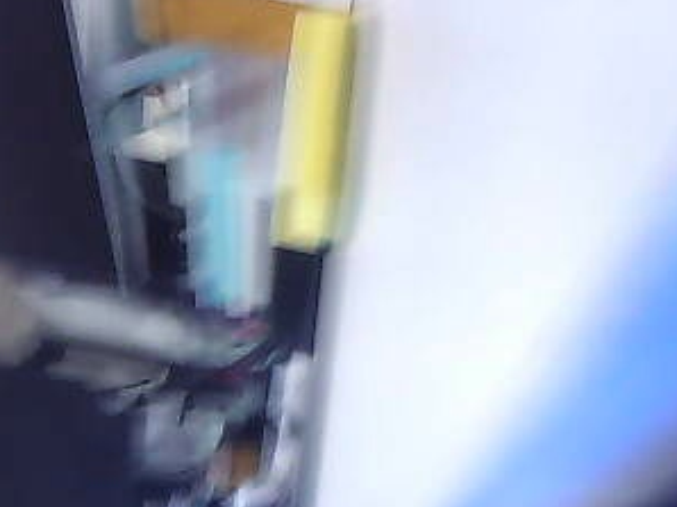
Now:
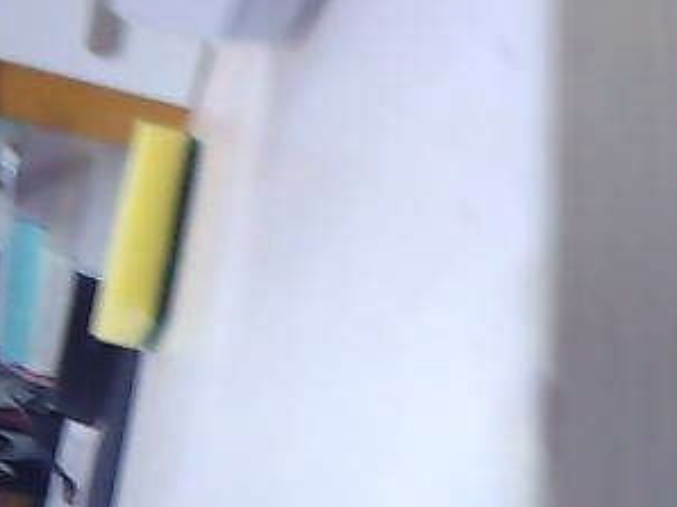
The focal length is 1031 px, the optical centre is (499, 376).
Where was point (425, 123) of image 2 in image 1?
out of view
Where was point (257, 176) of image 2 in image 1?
out of view
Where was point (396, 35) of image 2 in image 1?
out of view
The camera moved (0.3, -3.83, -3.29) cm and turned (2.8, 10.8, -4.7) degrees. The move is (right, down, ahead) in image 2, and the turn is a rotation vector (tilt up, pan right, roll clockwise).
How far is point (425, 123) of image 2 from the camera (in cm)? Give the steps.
Same point in image 1: out of view, so can't triangulate
Depth ≈ 15.4 cm
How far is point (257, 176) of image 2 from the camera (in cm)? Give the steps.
Same point in image 1: out of view, so can't triangulate
Depth ≈ 31.6 cm
